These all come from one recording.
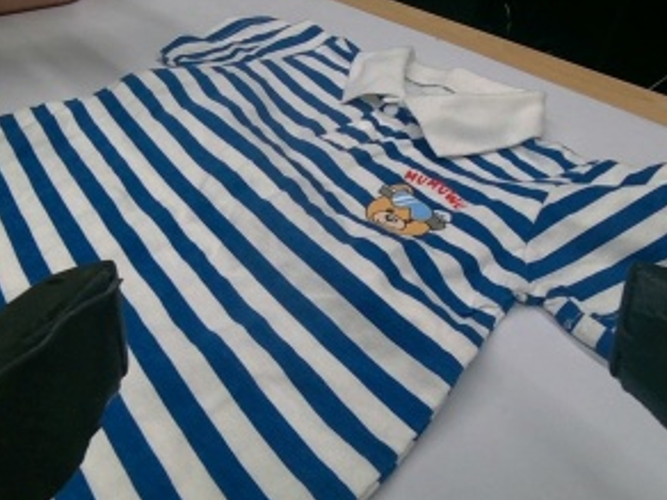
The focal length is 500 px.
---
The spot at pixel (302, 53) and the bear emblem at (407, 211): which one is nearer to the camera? The bear emblem at (407, 211)
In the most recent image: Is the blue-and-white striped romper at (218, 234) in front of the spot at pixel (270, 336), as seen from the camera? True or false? False
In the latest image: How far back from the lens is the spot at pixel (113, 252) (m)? 0.207 m
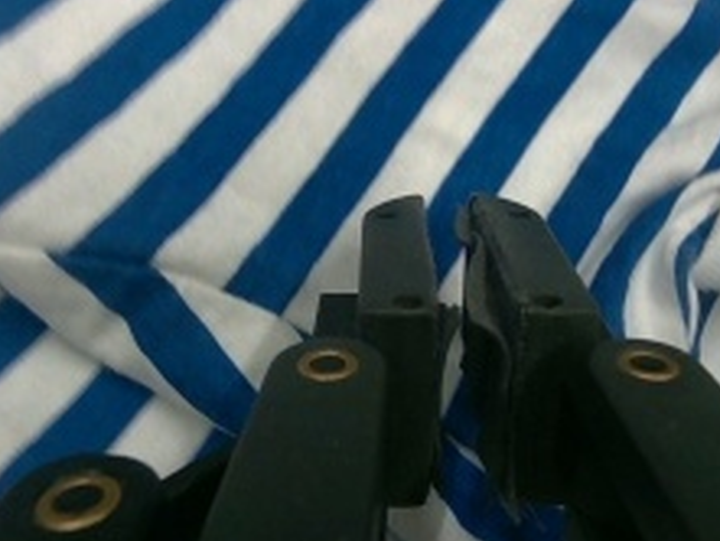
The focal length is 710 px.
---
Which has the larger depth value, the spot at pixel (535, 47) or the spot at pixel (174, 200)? The spot at pixel (535, 47)
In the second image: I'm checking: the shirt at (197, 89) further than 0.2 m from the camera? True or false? False
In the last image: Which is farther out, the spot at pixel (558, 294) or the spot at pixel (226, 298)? The spot at pixel (226, 298)
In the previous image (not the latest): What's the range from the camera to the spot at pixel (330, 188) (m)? 0.248 m
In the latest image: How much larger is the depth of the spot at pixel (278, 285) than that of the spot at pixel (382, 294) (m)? 0.032 m
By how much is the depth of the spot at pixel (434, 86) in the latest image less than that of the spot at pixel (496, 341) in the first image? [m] 0.050 m
